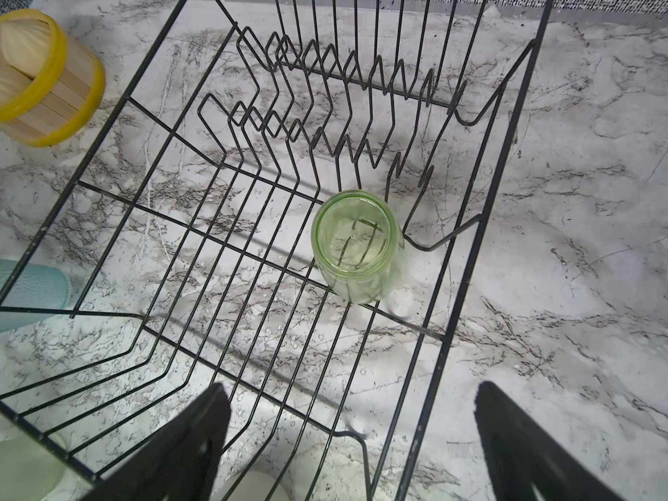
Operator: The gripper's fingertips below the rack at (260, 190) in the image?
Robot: yes
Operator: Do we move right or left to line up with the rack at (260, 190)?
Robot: left
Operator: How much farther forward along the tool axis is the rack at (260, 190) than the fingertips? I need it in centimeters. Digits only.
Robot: 27.3
